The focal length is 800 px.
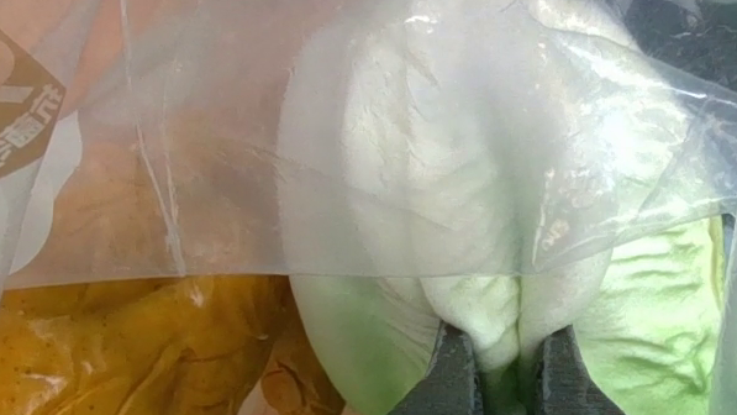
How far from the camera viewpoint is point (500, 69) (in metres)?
0.12

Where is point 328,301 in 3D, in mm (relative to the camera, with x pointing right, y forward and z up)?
(-6, 136, -16)

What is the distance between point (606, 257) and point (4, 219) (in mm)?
244

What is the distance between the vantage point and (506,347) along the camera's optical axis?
0.393 feet

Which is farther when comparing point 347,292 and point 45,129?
point 45,129

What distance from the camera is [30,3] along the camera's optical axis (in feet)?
1.12

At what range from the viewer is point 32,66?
331 millimetres

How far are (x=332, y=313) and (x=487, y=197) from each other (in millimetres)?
34

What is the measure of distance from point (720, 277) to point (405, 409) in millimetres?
68

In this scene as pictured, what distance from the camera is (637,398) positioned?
0.13 meters

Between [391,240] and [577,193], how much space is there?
2.9 centimetres

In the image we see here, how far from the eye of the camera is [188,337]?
0.17 m

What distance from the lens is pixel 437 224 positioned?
12.1 cm

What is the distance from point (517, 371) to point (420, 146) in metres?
0.04

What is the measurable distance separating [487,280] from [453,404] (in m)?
0.03

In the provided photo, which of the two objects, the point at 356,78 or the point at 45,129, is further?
the point at 45,129

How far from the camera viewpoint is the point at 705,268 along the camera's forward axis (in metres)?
0.13

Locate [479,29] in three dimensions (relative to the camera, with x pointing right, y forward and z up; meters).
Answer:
(0.017, 0.122, 0.027)

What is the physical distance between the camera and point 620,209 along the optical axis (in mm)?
121

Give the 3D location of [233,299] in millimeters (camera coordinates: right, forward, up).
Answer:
(-26, 170, -19)
